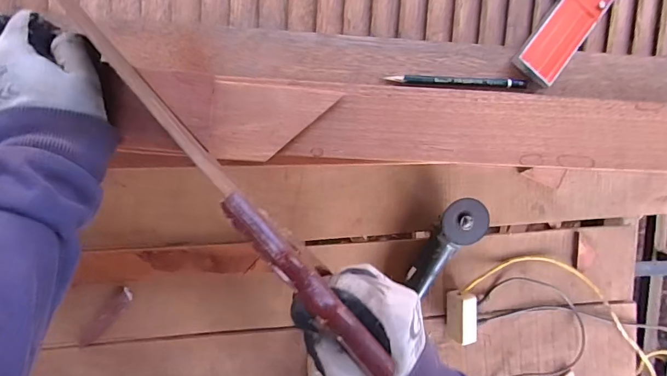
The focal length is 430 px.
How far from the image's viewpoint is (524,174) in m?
0.937

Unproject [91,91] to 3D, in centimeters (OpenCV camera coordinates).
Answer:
(-17.3, -6.9, 30.8)

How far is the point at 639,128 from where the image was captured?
0.401m

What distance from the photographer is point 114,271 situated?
88.6 centimetres

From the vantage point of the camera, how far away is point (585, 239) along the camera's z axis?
3.237ft

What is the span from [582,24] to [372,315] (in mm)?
324

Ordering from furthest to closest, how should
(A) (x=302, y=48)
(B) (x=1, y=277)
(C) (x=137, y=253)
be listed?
(C) (x=137, y=253)
(A) (x=302, y=48)
(B) (x=1, y=277)

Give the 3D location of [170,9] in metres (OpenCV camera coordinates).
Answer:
(-0.145, -0.159, 0.381)

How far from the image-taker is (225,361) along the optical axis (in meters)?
0.983

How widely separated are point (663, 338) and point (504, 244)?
0.753 metres

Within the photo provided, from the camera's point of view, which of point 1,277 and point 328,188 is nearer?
point 1,277

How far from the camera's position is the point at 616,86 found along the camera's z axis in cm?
40.6

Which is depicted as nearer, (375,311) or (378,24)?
(375,311)

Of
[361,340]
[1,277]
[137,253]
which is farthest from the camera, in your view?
[137,253]

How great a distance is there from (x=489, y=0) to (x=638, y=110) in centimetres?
17.1

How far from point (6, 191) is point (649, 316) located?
1.637 meters

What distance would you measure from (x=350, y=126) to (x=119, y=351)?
0.830m

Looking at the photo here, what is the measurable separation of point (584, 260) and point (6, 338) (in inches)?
41.76

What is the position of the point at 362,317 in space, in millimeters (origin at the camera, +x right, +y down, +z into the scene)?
(20, 88, 292)

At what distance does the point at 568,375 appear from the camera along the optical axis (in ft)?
3.345

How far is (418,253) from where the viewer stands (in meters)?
0.914

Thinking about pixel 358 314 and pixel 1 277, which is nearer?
pixel 1 277

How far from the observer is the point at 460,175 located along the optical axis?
36.28 inches
